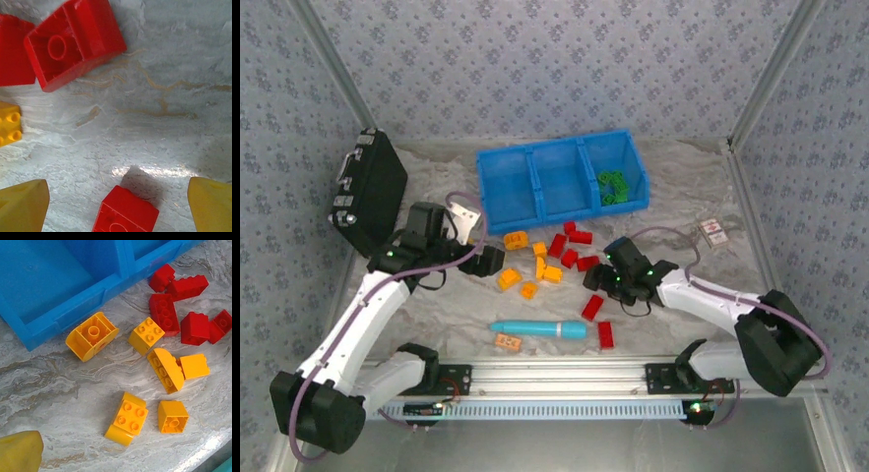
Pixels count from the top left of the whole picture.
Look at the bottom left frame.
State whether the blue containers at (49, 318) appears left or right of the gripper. left
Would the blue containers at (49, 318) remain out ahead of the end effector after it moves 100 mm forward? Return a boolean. true
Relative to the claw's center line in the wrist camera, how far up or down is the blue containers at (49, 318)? 22 mm up
